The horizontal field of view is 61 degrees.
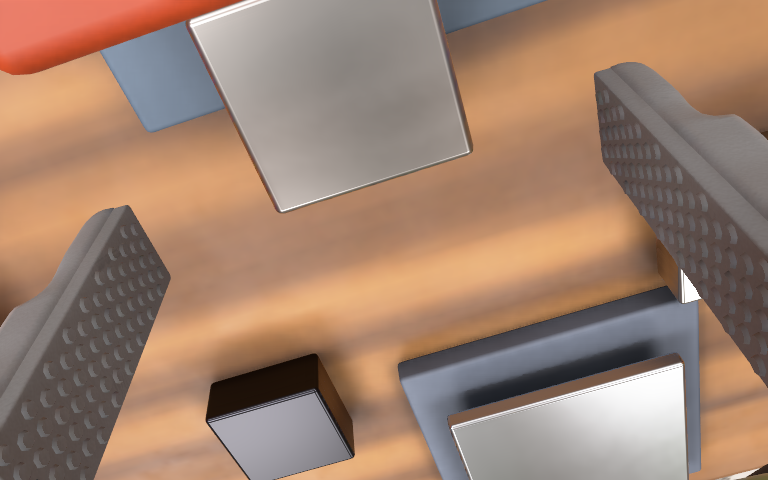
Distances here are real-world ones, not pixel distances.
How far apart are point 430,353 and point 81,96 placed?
17.2 centimetres

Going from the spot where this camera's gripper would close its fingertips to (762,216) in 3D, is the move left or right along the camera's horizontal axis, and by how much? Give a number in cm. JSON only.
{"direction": "right", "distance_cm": 5.3}

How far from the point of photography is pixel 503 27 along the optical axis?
206mm

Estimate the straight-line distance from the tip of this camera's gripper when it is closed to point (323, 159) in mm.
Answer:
12

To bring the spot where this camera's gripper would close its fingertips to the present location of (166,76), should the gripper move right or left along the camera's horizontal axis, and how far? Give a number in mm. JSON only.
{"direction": "left", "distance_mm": 54}

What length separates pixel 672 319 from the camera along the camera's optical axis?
0.895 ft

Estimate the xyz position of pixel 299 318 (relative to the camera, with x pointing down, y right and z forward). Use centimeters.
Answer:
(3.3, -3.5, 26.8)

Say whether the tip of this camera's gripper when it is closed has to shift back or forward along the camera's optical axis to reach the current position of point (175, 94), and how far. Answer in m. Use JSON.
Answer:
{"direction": "forward", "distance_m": 0.032}

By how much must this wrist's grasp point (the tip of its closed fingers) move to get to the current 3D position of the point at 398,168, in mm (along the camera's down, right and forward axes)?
(-4, 8, 6)

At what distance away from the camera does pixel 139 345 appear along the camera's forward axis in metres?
0.14

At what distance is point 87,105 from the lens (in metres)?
0.21

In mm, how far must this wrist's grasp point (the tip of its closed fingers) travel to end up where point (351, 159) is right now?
8

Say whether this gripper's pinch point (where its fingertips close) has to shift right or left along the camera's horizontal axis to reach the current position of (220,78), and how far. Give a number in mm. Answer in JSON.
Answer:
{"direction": "left", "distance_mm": 30}

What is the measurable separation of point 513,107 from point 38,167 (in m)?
0.16

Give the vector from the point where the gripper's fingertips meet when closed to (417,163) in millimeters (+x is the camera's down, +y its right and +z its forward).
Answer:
(-5, 12, 6)

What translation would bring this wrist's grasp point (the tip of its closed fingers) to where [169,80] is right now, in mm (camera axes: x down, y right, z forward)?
(-30, -54, 29)

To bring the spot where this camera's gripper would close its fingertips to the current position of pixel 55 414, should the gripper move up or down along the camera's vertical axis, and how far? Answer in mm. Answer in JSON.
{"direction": "down", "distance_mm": 41}

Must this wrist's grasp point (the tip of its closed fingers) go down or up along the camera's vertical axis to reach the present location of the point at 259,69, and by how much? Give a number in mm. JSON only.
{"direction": "up", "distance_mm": 23}

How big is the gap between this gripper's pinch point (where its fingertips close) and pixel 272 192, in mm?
23

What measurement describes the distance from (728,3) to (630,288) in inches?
4.67
